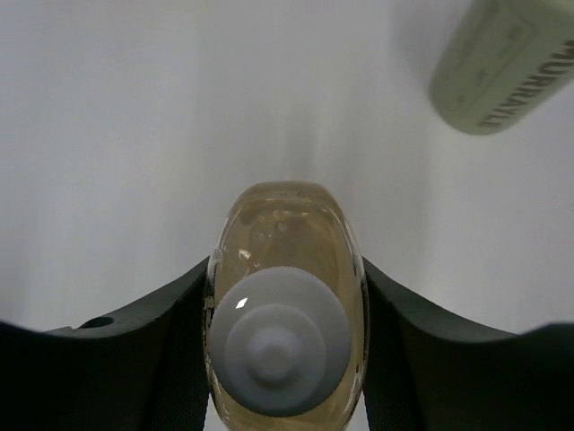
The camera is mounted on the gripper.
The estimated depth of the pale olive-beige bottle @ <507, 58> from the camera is 7 inches.
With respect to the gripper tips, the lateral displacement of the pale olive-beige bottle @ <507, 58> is 4 inches to the right.
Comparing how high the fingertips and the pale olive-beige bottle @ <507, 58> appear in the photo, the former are lower.
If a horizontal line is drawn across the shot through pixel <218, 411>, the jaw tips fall above it.
